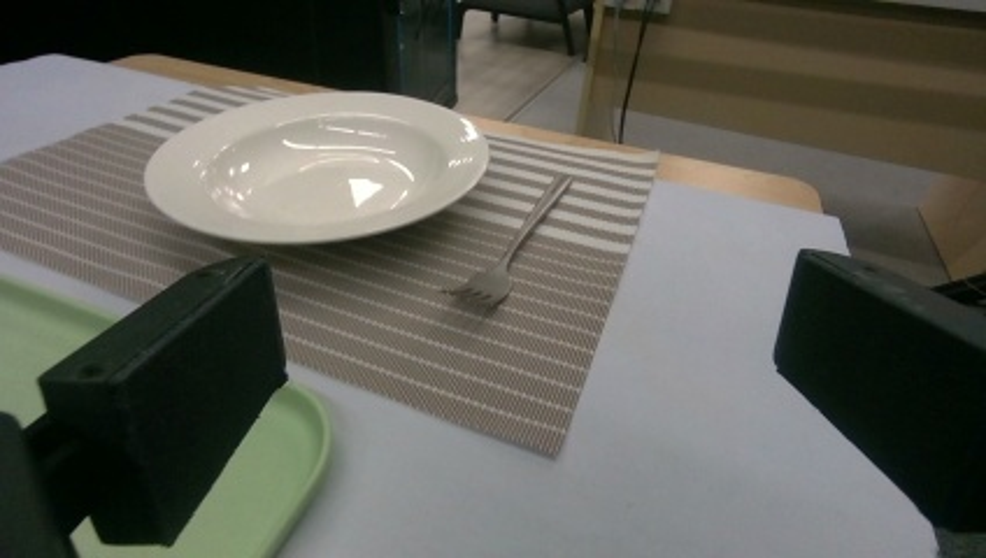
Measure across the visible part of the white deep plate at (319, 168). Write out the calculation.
Real size: about 20.2 cm
Edge pixels: (147, 168), (484, 168)
Apparent size = 484 - 147 = 337 px
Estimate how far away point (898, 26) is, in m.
1.16
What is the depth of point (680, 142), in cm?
220.7
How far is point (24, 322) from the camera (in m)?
0.24
